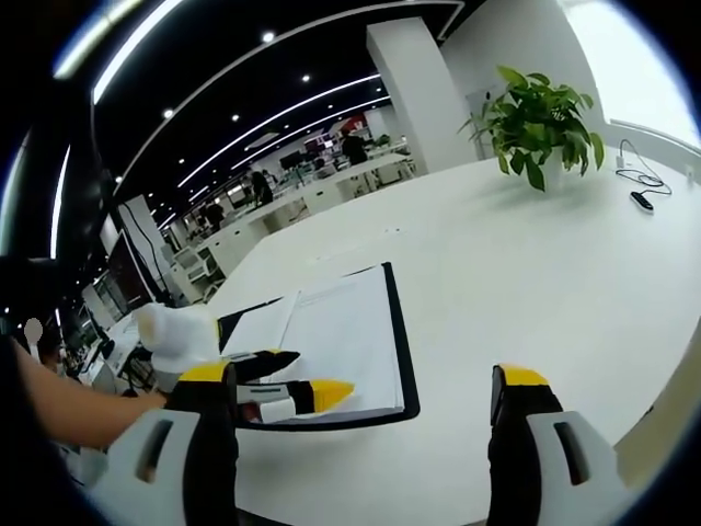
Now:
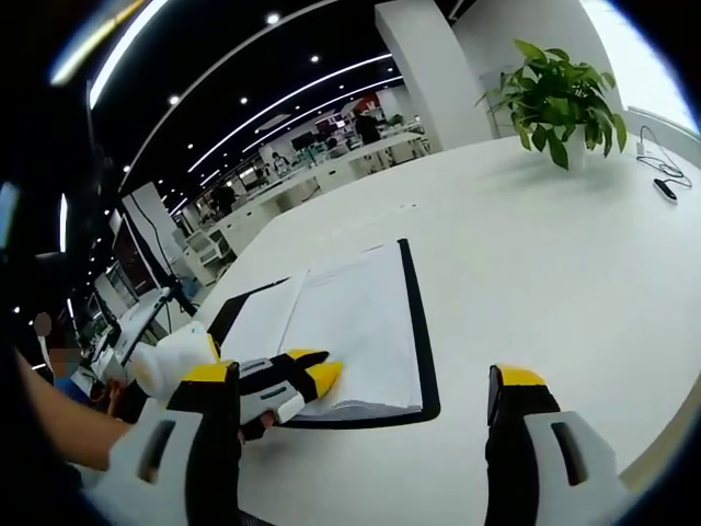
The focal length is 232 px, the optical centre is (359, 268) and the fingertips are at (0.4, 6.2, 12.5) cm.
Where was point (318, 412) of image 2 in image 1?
[308, 416]
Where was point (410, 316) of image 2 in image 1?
[392, 330]
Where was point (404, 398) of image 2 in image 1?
[388, 400]
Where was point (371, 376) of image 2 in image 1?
[359, 384]
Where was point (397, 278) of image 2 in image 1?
[381, 299]
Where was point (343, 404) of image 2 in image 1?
[333, 409]
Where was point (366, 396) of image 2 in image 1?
[354, 400]
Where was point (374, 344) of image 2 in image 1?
[360, 357]
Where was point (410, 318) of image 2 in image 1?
[392, 332]
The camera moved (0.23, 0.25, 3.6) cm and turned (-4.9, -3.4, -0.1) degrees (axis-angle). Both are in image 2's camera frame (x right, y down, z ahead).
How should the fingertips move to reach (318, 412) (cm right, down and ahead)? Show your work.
Match in image 1: (308, 416)
Lens distortion: too large to triangulate
Depth by eye ≈ 19.5 cm
Right of the camera ≈ -4.1 cm
Down from the camera ≈ 14.2 cm
From the fingertips = (right, down, depth) - fingertips = (-4.1, 14.2, 19.5) - (0.4, 6.2, 12.5) = (-4.5, 8.0, 7.0) cm
Would the fingertips close on that exact spot? no
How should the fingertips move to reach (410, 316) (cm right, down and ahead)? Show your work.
Match in image 1: (392, 330)
Lens distortion: small
Corrected for the turn = (392, 330) rotated by (4.9, 3.4, 0.1) degrees = (405, 310)
Parallax in y = 310 - 316 = -6 px, too small to triangulate
Depth by eye ≈ 26.3 cm
Right of the camera ≈ 6.0 cm
Down from the camera ≈ 5.5 cm
From the fingertips = (right, down, depth) - fingertips = (6.0, 5.5, 26.3) - (0.4, 6.2, 12.5) = (5.6, -0.7, 13.8) cm
Would the fingertips close on that exact spot? no
